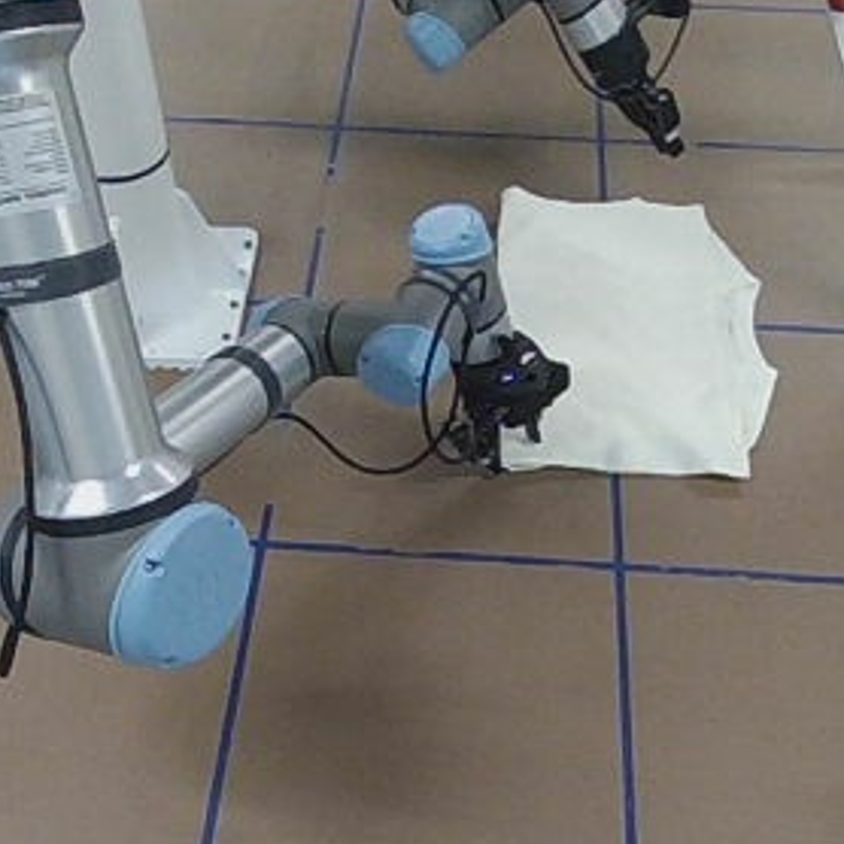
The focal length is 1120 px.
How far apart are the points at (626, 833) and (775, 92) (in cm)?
130.8
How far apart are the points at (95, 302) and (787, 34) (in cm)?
163.1
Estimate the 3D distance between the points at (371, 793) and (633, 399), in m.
0.60
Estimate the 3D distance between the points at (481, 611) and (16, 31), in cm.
75.0
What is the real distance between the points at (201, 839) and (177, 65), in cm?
132.5
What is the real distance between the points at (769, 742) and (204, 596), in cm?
63.0
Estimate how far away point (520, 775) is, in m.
1.10
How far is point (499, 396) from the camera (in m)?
1.14
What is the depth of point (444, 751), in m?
1.11
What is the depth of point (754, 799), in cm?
108.5
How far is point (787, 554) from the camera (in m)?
1.25
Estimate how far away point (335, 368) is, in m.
1.08
